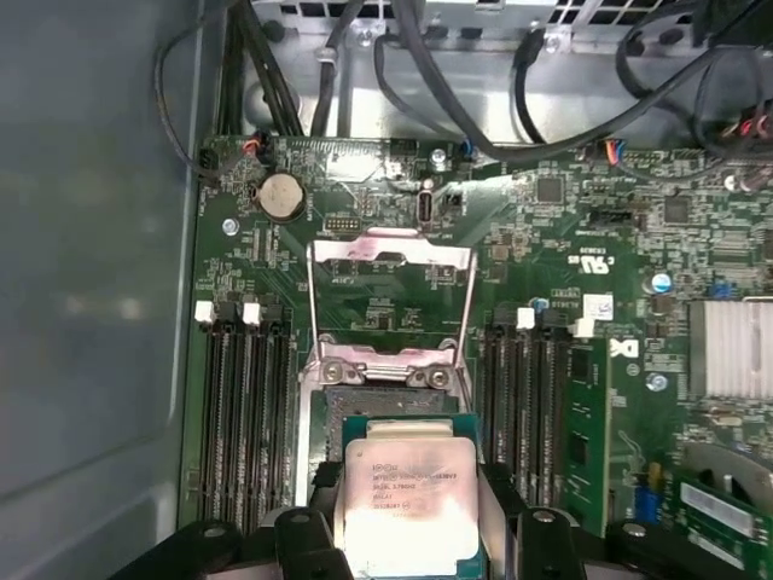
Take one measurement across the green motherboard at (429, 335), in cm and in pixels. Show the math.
Physical size ≈ 22.5 cm
Edge pixels: (191, 332), (690, 339)
Size in pixels = √((690 − 191)² + (339 − 332)²) = 499 px
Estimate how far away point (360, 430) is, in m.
0.160
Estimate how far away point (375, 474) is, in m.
0.156
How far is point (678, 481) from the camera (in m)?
0.184
